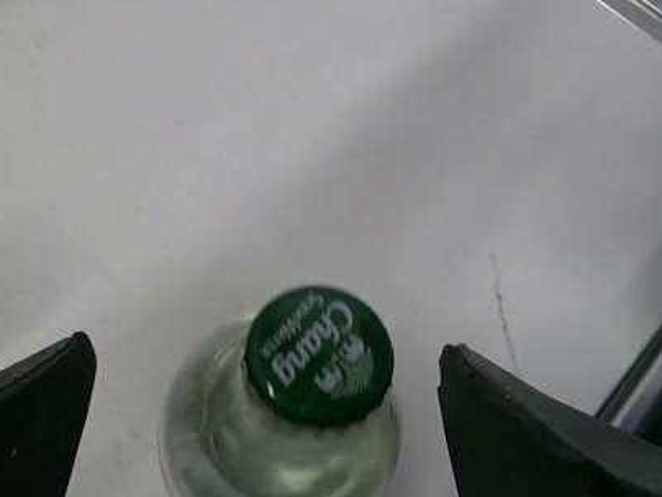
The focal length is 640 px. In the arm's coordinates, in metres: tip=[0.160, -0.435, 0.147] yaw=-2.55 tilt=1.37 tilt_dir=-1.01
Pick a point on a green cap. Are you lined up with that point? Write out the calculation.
Green cap: at (320, 358)
Going straight down, the gripper lands at: (263, 355)
Error right in the picture ≈ 0.005 m
Error up in the picture ≈ -0.013 m
Picture right, in the arm's axes = (cos(yaw), sin(yaw)) = (cos(-2.55), sin(-2.55)) = (-0.830, -0.558)
Picture up, in the arm's axes = (-sin(yaw), cos(yaw)) = (0.558, -0.830)
Move = error right × picture right + error up × picture up = 0.005 × (-0.830, -0.558) + (-0.013) × (0.558, -0.830) = (-0.011, 0.008) m
New position = tip + move = (0.160, -0.435) + (-0.011, 0.008) = (0.149, -0.427) m
Distance to move = √((-0.011)² + 0.008²) = 0.014 m
Lined up (within 0.02 m)? 0.014 < 0.02, so yes
